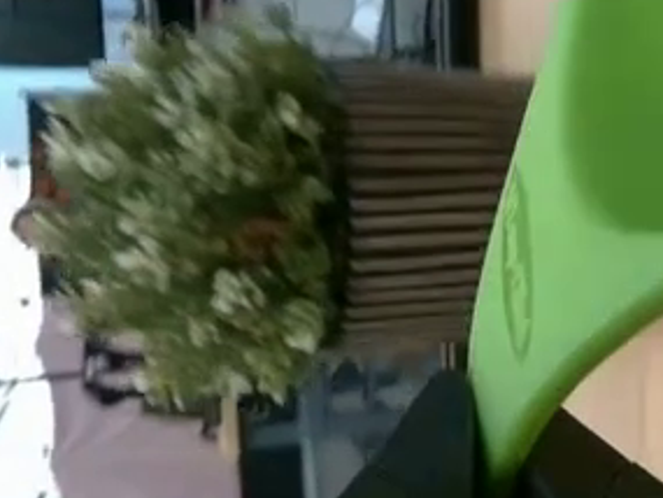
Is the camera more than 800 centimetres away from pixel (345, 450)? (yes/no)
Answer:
No.
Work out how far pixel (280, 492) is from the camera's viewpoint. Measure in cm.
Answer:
About 354.1 centimetres.
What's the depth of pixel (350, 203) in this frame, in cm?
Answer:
About 28.5 centimetres.
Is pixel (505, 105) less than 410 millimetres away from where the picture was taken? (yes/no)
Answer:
Yes.
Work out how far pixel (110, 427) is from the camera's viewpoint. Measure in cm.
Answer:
About 332.1 centimetres.
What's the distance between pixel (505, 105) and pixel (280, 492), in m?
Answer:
About 3.450 metres.
